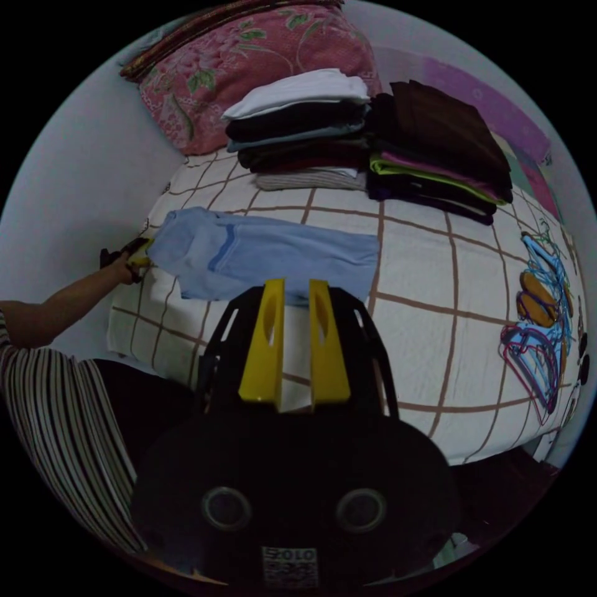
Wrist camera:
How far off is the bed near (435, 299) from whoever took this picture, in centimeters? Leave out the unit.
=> 35.5
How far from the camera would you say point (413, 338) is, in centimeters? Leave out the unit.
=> 35.2
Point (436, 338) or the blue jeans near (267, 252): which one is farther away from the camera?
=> blue jeans near (267, 252)
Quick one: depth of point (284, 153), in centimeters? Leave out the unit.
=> 39.0
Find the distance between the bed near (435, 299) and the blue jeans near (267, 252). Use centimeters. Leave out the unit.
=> 45.6
